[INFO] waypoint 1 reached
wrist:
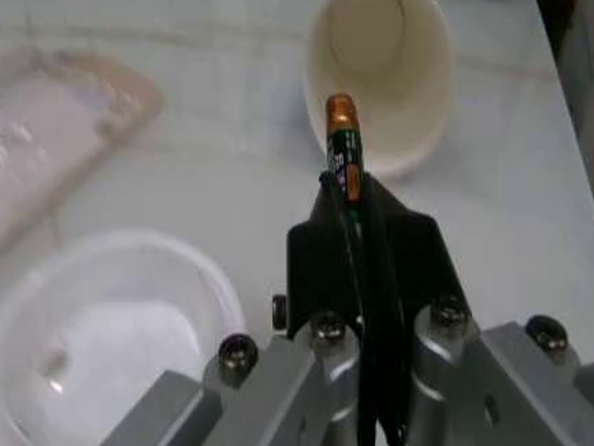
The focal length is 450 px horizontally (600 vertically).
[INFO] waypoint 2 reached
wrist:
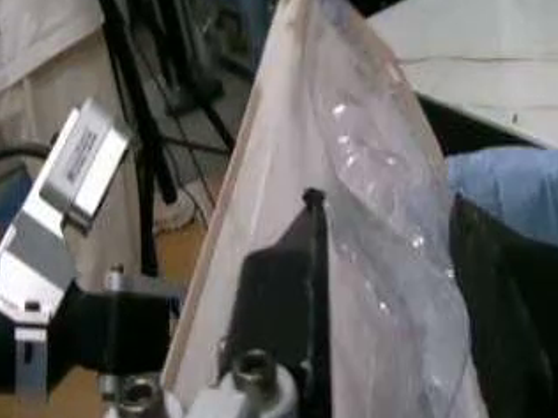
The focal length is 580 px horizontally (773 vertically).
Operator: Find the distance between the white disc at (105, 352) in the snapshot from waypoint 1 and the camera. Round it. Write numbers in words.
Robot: Twenty centimetres
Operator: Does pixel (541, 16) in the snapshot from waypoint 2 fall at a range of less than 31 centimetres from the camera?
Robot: No
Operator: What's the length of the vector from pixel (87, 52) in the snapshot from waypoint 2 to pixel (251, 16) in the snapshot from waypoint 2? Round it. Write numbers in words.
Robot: One hundred fifty-eight centimetres
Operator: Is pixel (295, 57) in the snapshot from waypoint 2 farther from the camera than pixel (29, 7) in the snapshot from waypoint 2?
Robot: No
